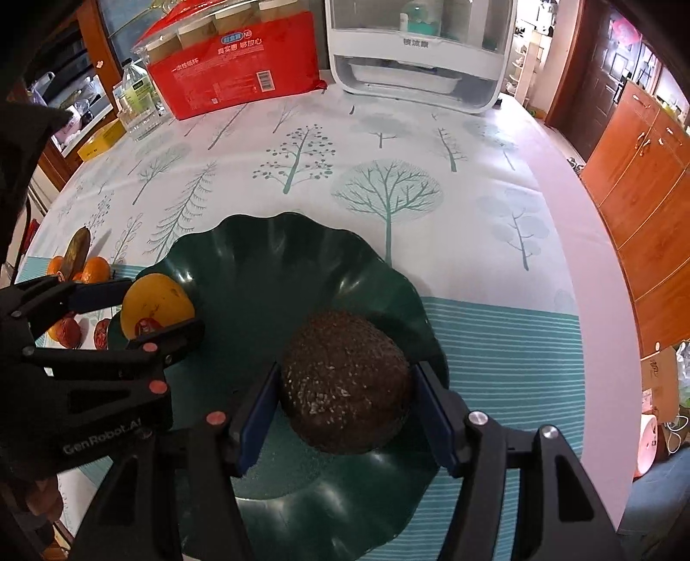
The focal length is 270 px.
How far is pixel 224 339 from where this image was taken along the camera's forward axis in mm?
161

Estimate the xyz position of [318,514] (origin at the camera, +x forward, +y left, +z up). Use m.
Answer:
(0.107, 0.015, -0.119)

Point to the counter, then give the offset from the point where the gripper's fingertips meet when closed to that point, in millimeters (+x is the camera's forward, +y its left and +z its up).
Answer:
[475, 181], offset (95, -129, 152)

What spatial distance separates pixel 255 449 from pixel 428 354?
96 millimetres

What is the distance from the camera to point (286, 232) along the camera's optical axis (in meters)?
0.174

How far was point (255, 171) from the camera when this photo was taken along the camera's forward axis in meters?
0.243

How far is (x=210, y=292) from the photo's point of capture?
174 millimetres

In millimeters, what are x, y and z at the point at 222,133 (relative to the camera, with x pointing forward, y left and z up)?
(294, 177, 235)

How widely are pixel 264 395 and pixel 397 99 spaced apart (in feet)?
1.370

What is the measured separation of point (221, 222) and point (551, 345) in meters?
0.267

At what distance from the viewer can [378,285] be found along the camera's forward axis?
15.4 cm

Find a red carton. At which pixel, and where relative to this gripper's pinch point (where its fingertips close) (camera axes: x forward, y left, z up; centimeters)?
(233, 84), offset (16.7, 18.5, 38.3)

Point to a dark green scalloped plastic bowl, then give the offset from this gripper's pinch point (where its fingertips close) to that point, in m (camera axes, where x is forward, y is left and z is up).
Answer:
[268,255], offset (0.048, 0.055, 0.066)

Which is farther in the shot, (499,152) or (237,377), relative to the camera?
(499,152)

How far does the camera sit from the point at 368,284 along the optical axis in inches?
6.16

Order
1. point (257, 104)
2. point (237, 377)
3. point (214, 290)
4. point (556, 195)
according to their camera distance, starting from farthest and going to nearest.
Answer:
point (257, 104), point (556, 195), point (214, 290), point (237, 377)

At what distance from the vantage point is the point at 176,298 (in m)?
0.137

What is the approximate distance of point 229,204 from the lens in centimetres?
22.4

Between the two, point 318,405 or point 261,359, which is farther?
point 261,359

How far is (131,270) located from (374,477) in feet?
0.907
